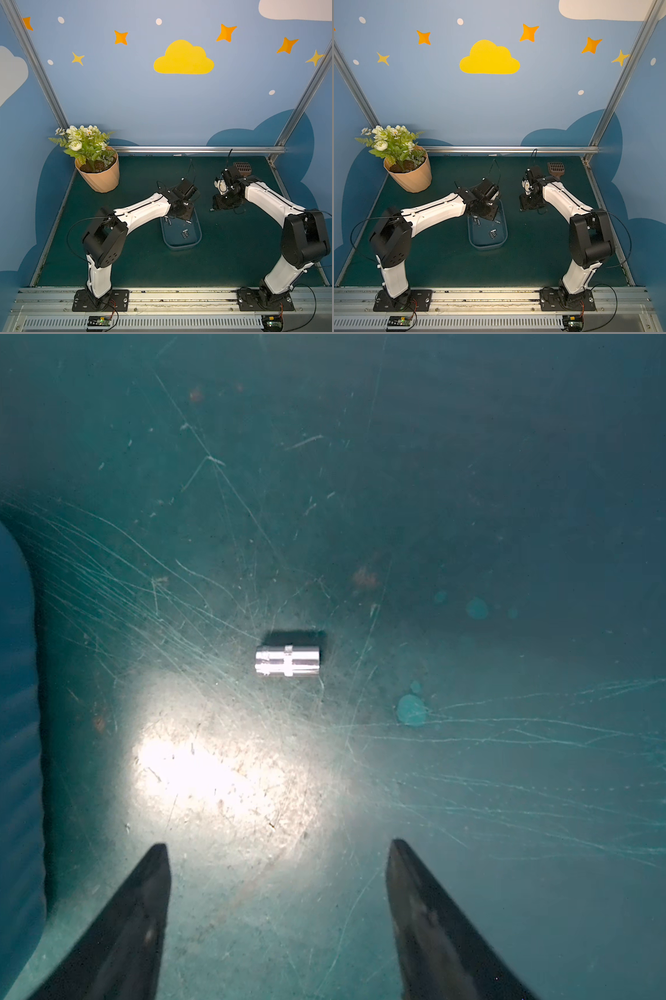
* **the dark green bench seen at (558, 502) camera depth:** 16.0 centimetres
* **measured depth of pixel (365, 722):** 17.2 centimetres
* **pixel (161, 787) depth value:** 17.4 centimetres
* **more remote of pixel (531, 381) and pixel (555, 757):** pixel (555, 757)
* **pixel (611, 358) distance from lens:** 15.2 centimetres
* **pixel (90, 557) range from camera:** 15.3 centimetres
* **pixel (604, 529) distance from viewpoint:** 16.2 centimetres
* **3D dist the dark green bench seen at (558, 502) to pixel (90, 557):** 18.7 centimetres
